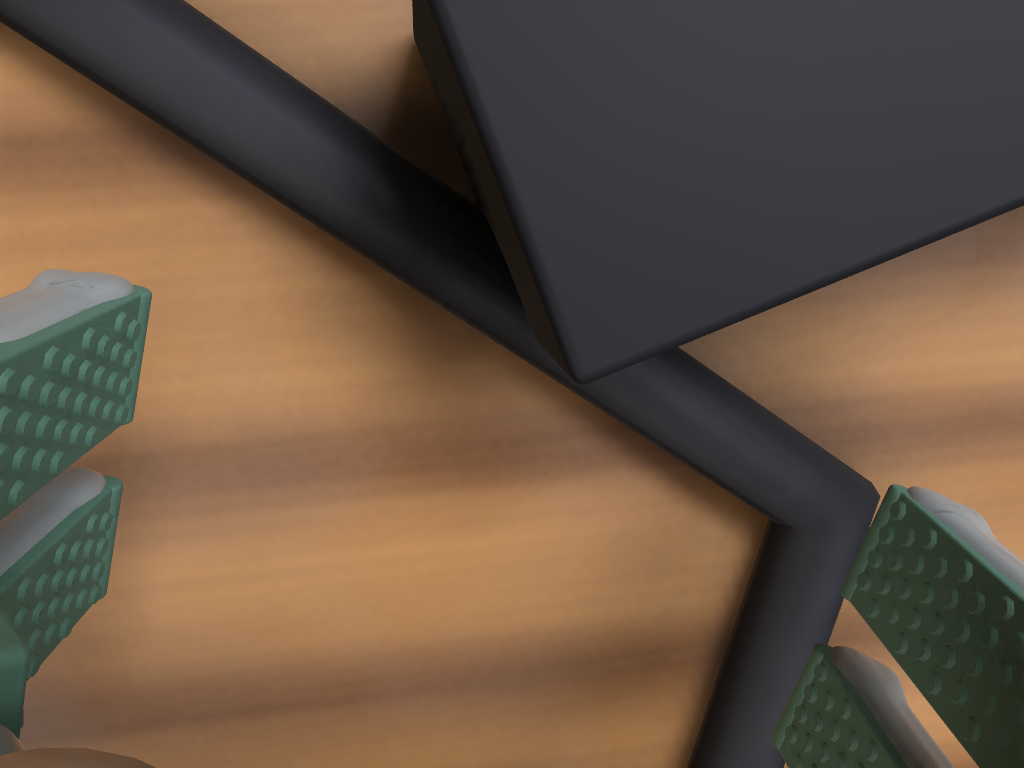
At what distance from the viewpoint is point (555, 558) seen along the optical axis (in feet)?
0.557

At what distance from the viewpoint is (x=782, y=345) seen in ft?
0.544

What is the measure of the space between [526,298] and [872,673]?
80 millimetres

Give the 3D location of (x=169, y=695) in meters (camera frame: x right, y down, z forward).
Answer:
(-0.070, 0.064, 0.167)

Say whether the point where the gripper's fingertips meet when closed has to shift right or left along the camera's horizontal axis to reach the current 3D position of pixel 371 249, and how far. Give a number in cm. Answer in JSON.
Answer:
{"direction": "left", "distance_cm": 2.2}

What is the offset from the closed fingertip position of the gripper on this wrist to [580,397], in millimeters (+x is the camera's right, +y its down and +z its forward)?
(16, -21, 36)

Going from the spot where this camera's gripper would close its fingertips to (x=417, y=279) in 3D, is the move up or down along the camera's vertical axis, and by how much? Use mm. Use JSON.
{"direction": "up", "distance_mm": 42}

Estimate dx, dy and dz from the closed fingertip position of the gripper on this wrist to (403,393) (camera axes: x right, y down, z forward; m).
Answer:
(-0.019, -0.022, 0.032)

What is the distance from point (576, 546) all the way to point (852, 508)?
55mm

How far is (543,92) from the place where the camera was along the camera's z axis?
102 millimetres

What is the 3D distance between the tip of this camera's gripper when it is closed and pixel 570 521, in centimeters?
4.4

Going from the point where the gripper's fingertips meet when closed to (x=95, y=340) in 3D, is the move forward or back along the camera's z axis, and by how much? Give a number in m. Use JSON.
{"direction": "back", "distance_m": 0.029}

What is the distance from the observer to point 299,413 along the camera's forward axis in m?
0.158

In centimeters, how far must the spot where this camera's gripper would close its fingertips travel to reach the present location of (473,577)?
4.5

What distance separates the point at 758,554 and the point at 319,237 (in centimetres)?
11.2

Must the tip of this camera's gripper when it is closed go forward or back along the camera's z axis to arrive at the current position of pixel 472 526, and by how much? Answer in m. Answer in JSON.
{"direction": "forward", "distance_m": 0.039}

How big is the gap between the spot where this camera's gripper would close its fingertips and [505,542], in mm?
42

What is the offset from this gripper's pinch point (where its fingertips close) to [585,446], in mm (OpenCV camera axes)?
(18, -11, 39)

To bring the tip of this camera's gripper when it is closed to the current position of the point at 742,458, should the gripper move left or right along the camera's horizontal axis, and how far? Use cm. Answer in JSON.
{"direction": "right", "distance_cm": 4.6}

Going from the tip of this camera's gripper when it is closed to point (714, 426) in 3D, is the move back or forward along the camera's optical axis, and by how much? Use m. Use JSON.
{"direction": "forward", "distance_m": 0.024}
